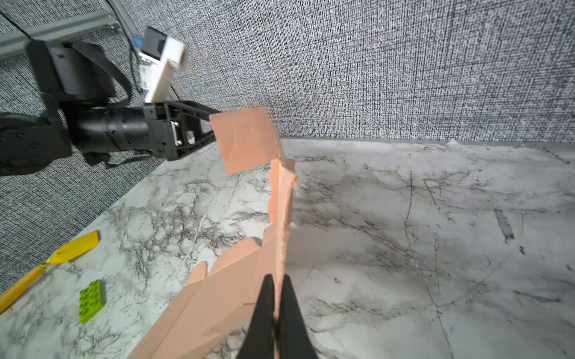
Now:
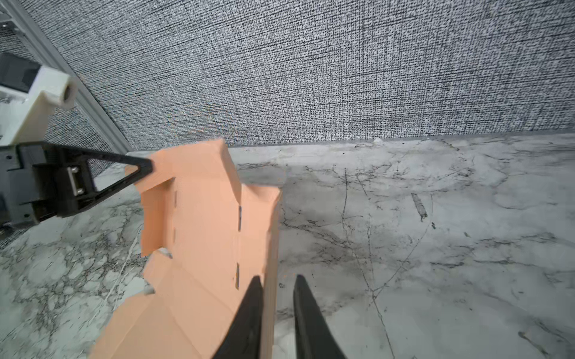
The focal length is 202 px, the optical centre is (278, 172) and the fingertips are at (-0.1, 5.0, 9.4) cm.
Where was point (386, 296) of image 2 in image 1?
[454, 316]
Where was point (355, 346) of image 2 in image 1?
[414, 356]
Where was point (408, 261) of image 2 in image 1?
[484, 284]
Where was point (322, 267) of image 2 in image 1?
[381, 272]
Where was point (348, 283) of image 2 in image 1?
[409, 292]
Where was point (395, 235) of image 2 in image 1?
[469, 253]
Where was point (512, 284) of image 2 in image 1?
out of view
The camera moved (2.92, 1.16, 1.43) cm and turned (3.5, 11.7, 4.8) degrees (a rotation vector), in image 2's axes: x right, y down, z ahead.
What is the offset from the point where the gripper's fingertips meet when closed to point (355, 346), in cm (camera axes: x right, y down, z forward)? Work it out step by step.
Same point in image 1: (414, 356)
Lens distortion: small, but non-square pixels can throw off triangulation
Depth by eye ≈ 18.6 cm
Right of the camera ≈ 7.2 cm
Down from the camera ≈ 15.1 cm
Offset = (right, down, depth) − fingertips = (7.2, 15.1, 18.6) − (-0.1, 5.0, 9.4) = (7.3, 10.1, 9.2) cm
Between the fingers? no
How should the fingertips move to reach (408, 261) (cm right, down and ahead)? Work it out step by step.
Same point in image 1: (484, 284)
Lens distortion: small
With the camera's turn undone = (484, 284) rotated by (-3.5, -11.7, -4.8) degrees = (425, 267)
Parallax in x = 425 − 408 = 17 px
Pixels from centre = 425 − 278 = 147 px
Depth = (focal length × move right − pixels from centre × move ahead) ÷ parallax = (202 × 2.92 − 147 × 1.43) ÷ 17 = (589.84 − 210.21) ÷ 17 = 379.63 ÷ 17 = 22.3 cm
Right of the camera ≈ 14.3 cm
Down from the camera ≈ 9.3 cm
Offset = (right, down, depth) − fingertips = (14.3, 9.3, 22.3) − (-0.1, 5.0, 9.4) = (14.4, 4.3, 12.9) cm
Between the fingers? no
